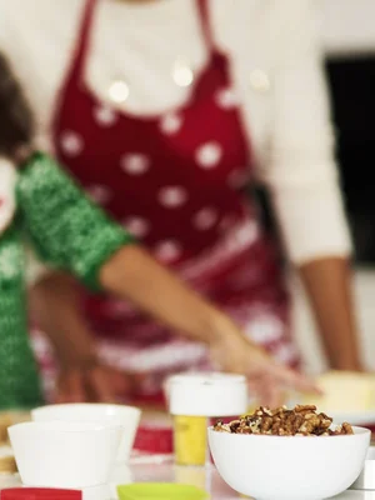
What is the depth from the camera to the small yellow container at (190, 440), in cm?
166.4
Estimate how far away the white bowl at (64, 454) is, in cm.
151.4
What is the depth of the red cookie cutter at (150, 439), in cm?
175.8
